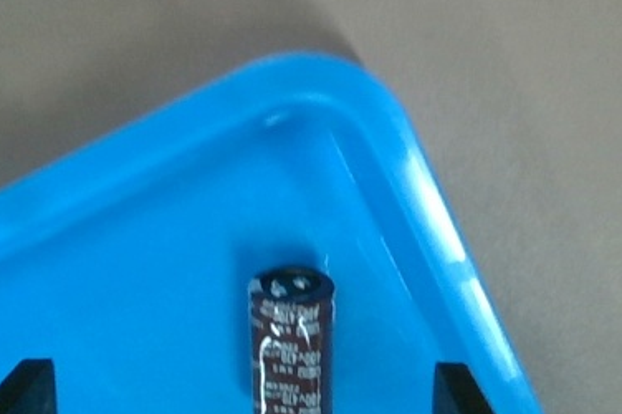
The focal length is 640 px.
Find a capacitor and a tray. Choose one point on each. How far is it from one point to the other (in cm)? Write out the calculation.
Capacitor: at (293, 361), depth ≈ 21.4 cm
Tray: at (81, 297), depth ≈ 23.8 cm
Gap in the image plane ≈ 8.0 cm
Depth gap = 23.8 - 21.4 = 2.4 cm
Straight-line distance = sqrt(gap in the image plane^2 + depth gap^2) = sqrt(8.0^2 + 2.4^2) = 8.4 cm
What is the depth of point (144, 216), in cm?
23.0
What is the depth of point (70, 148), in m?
0.225
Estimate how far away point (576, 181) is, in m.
0.229
